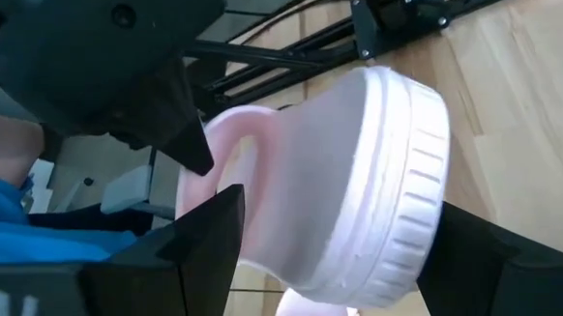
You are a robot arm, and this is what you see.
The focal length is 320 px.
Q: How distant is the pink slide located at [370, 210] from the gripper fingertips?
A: 3.6cm
